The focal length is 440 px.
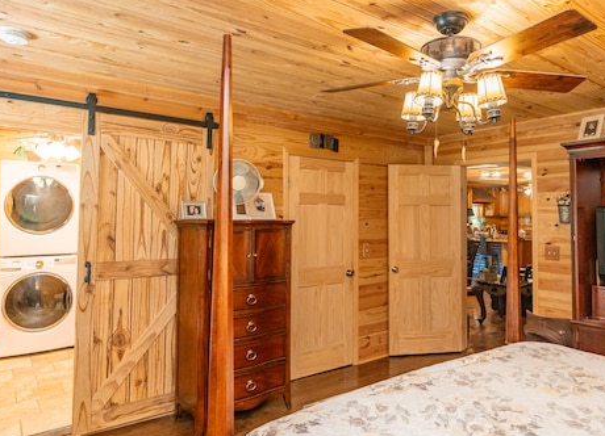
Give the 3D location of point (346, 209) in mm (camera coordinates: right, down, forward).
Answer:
(423, -86, 4251)

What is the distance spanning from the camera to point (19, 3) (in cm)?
190

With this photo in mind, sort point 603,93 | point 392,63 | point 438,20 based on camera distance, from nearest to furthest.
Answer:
point 438,20 < point 392,63 < point 603,93

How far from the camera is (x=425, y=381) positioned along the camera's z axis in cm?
173

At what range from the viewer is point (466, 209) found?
4673 millimetres

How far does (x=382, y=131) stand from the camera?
448 centimetres

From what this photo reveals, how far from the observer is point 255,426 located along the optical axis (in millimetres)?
3042

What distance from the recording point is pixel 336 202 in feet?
13.7

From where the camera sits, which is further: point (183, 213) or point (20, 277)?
point (20, 277)

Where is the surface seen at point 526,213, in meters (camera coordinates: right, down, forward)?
(4.95, -0.11, 9.77)

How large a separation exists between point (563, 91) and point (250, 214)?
7.51ft

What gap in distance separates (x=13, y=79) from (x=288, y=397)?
2798mm

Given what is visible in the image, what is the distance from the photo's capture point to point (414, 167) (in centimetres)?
450

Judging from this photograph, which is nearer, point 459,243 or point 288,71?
point 288,71

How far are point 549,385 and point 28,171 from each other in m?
4.87

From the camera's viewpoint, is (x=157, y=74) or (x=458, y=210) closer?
(x=157, y=74)

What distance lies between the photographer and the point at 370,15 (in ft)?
6.43

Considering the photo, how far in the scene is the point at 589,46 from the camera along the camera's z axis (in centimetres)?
229

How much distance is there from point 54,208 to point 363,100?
3.50 meters

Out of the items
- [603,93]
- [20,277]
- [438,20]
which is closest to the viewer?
[438,20]

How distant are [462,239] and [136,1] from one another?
12.4 ft

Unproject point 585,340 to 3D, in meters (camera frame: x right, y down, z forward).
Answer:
(2.10, 0.91, 3.32)

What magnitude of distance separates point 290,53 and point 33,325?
3.98 meters
